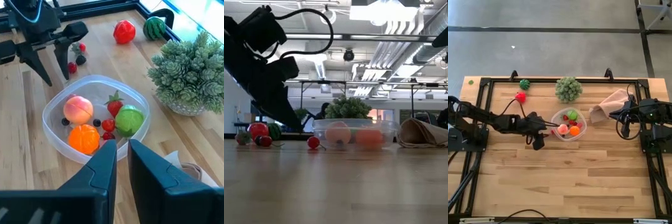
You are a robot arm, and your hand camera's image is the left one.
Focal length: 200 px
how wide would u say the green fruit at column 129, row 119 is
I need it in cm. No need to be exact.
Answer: 5 centimeters
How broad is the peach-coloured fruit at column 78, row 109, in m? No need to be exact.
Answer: 0.06 meters
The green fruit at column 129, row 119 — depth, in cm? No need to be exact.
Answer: 37 centimeters
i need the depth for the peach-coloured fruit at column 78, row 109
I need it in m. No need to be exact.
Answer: 0.39 meters
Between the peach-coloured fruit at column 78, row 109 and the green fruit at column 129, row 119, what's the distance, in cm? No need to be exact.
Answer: 10 centimeters
